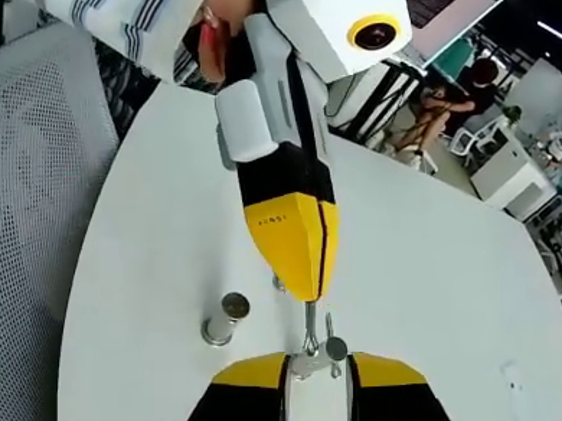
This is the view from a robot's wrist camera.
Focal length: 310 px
Please determine whether the surface at [471, 75] is closer to the camera than the surface at [159, 28]. (Y/N) -> N
Please determine whether the surface at [264, 154] is closer to the camera than the surface at [97, 204]. (Y/N) -> Y
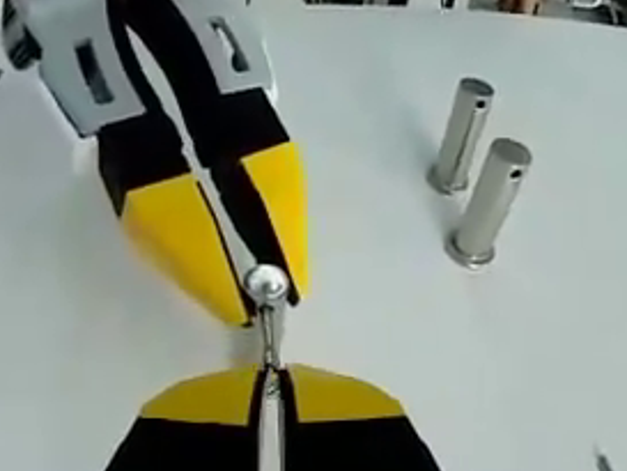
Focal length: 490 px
Please determine whether the surface at [416, 288] is closer to the camera than the surface at [533, 414]. (Y/N) -> N
Please determine whether the surface at [115, 341] is closer to the camera than the surface at [313, 288]. (Y/N) -> Y
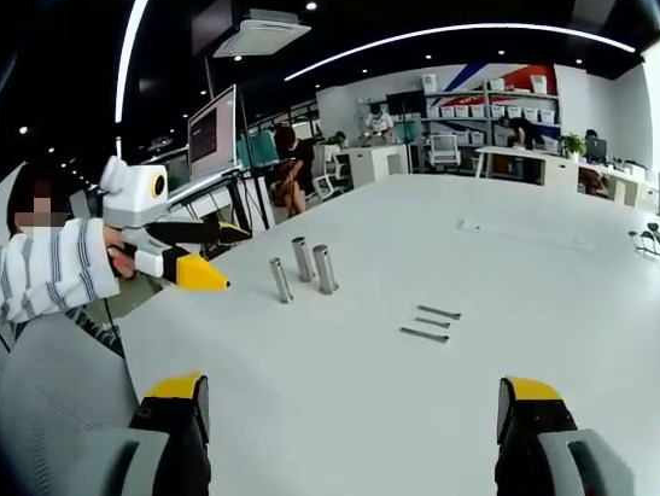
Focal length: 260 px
Please determine whether the surface at [163, 229] is closer to the camera than the surface at [533, 153]. (Y/N) -> Y
Please determine whether the surface at [378, 357] is closer to the camera than the surface at [422, 320]. (Y/N) -> Y
